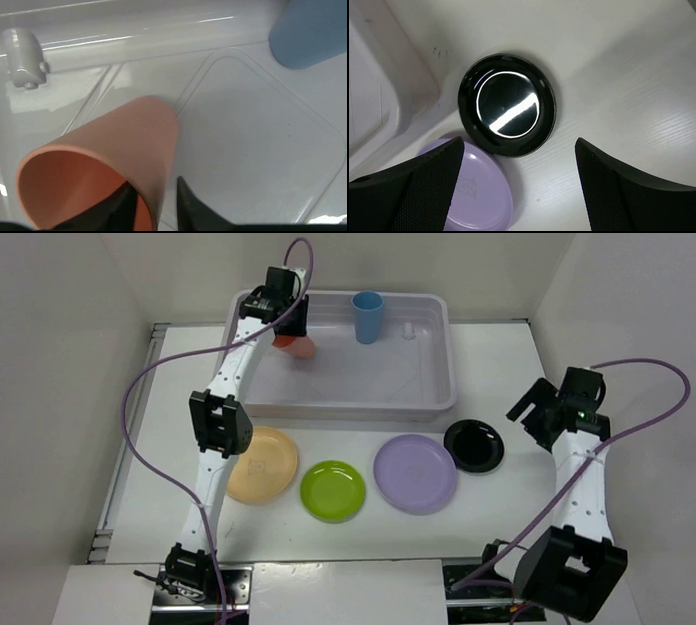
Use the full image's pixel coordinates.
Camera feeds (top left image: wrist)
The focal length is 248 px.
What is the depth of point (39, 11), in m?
0.212
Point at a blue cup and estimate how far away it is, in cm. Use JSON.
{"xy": [316, 30], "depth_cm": 19.2}
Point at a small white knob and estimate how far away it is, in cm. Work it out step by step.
Location: (24, 52)
Edge pixels: (8, 61), (43, 54)
Size in the image = sqrt((43 - 8)^2 + (61 - 54)^2) = 36 px
Real size: about 3.3 cm
Distance = focal length * real size / size in the image = 248 * 3.3 / 36 = 22.7 cm
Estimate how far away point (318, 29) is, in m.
0.190
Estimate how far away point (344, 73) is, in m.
0.271
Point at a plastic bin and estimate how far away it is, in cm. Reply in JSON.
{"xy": [247, 143], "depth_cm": 27.1}
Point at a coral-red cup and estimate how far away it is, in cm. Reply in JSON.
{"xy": [122, 155], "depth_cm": 11.9}
